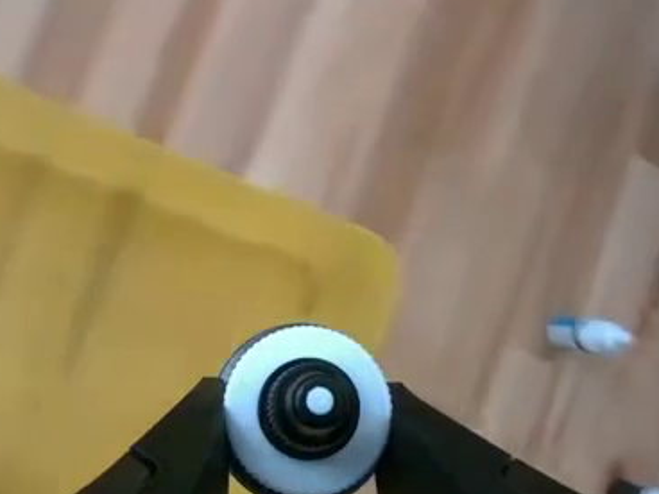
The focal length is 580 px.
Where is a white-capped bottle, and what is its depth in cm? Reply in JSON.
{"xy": [591, 335], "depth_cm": 31.4}
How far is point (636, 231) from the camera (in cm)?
36.4
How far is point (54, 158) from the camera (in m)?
0.264
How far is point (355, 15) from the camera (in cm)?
30.7
